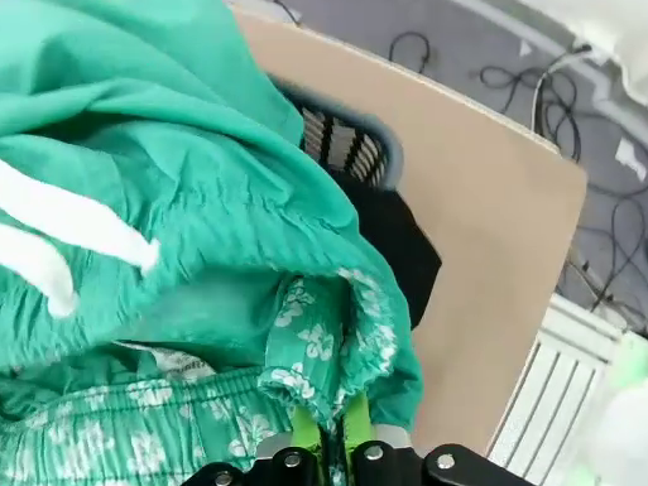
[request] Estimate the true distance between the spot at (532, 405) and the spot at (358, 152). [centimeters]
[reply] I'd say 38 centimeters.
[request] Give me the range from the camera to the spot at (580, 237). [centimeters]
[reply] Depth: 124 centimeters.
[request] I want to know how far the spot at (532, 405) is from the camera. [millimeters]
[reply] I'd estimate 465 millimeters.
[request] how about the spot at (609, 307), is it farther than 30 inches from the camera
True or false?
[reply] True.
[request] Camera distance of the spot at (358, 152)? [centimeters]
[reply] It's 26 centimeters away.
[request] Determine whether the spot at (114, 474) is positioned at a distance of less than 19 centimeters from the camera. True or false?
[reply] True.
